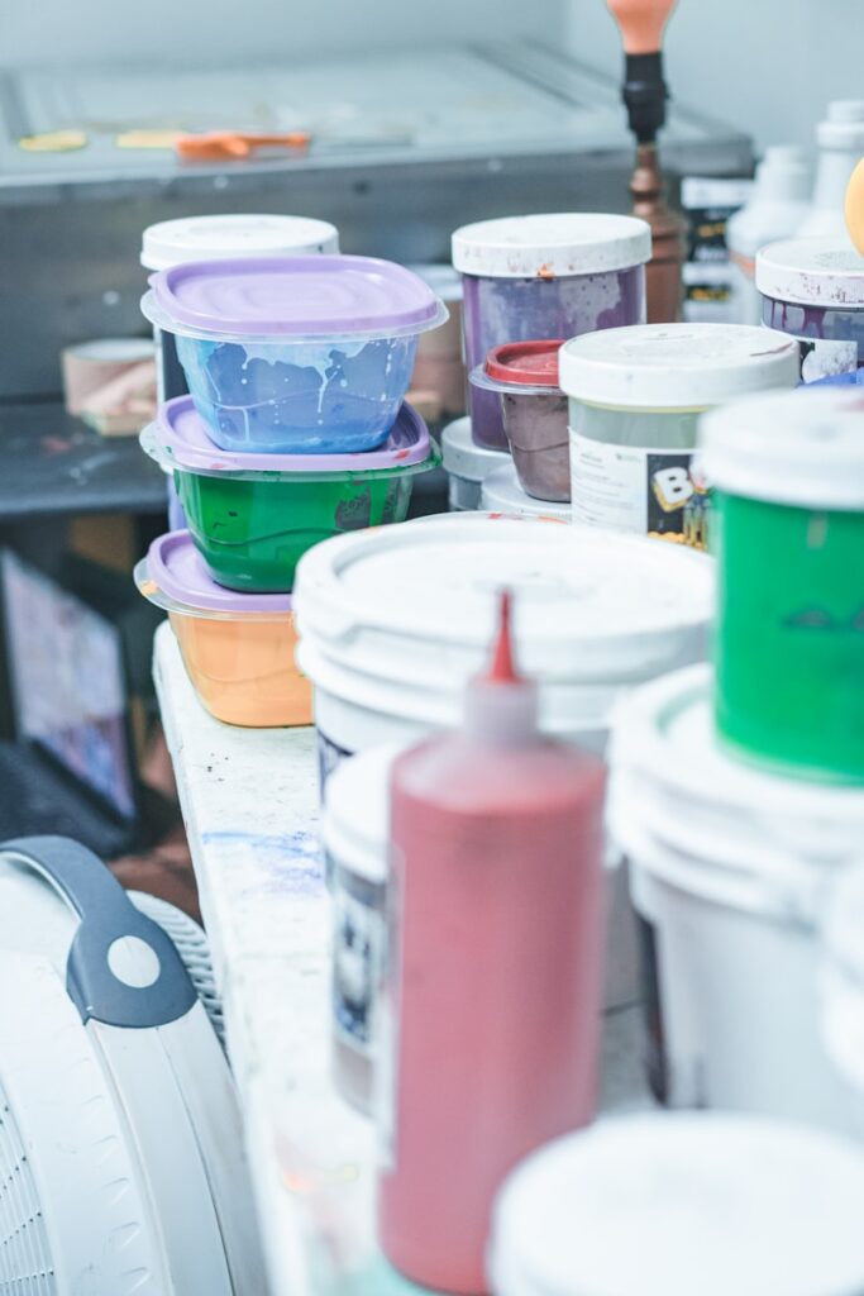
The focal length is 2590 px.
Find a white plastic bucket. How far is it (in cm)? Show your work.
Location: (445, 634)
Endpoints: (299, 614), (702, 653)
Apparent size = √((702 - 299)² + (653 - 614)²) = 405 px
Actual size ≈ 17.3 cm
Distance from the camera = focal length × actual size / apparent size = 2590 × 17.3 / 405 = 110.6 cm
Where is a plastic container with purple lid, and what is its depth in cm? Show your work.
Location: (294, 346)
Endpoints: (144, 313), (414, 357)
Apparent size = √((414 - 144)² + (357 - 313)²) = 274 px
Actual size ≈ 14.2 cm
Distance from the camera = focal length × actual size / apparent size = 2590 × 14.2 / 274 = 134.2 cm
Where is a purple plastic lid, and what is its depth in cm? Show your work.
Location: (295, 298)
Endpoints: (153, 289), (440, 305)
Apparent size = √((440 - 153)² + (305 - 289)²) = 287 px
Actual size ≈ 15.5 cm
Distance from the camera = focal length × actual size / apparent size = 2590 × 15.5 / 287 = 139.9 cm
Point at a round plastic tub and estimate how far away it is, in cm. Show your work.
Location: (358, 911)
Endpoints: (356, 1105), (363, 753)
Apparent size = √((363 - 356)² + (1105 - 753)²) = 352 px
Actual size ≈ 13.6 cm
Distance from the camera = focal length × actual size / apparent size = 2590 × 13.6 / 352 = 100.1 cm
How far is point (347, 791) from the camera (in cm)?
101.6
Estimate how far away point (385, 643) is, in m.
1.087
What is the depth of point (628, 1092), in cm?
102.9
